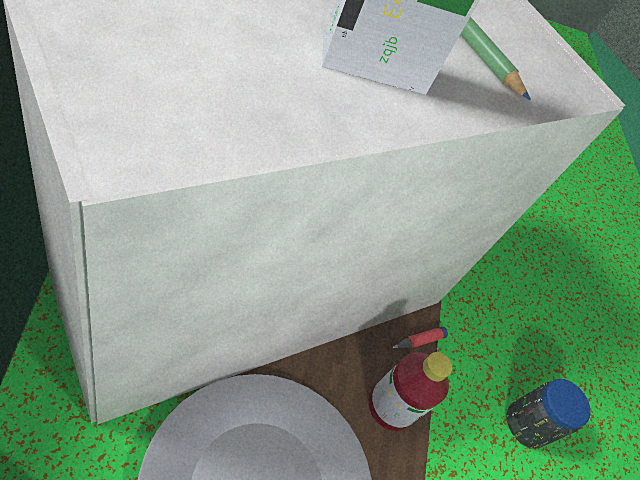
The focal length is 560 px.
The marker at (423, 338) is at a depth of 800 mm.
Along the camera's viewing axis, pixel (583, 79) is 561 mm out.
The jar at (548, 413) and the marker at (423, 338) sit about 185 mm from each other.
